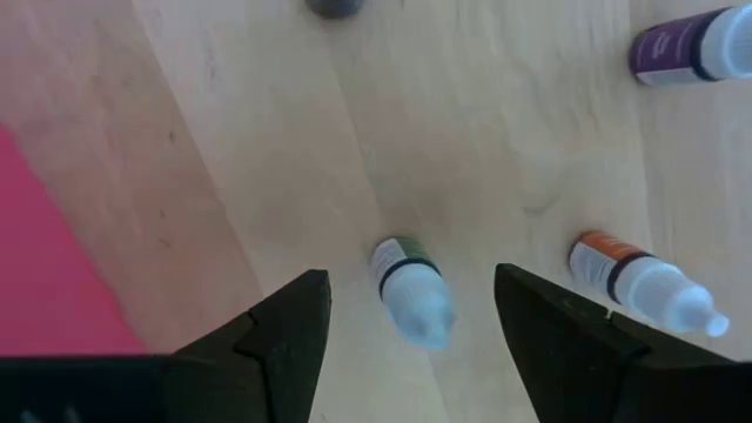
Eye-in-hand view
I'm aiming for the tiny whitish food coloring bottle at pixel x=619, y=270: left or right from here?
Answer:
Right
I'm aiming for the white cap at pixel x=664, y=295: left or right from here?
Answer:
Right
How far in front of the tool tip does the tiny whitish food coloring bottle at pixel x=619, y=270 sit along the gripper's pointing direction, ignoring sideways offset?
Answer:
7 millimetres
